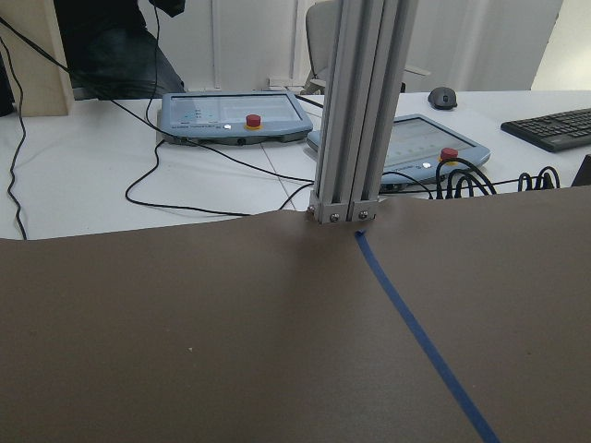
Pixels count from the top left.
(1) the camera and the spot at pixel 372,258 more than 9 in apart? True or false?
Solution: True.
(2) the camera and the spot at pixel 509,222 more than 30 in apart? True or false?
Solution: False.
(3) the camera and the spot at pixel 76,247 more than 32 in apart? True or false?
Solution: False.
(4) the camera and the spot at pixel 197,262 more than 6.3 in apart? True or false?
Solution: True.
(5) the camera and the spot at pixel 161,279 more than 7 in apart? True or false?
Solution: True.
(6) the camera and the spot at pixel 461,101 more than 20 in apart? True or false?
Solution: True.
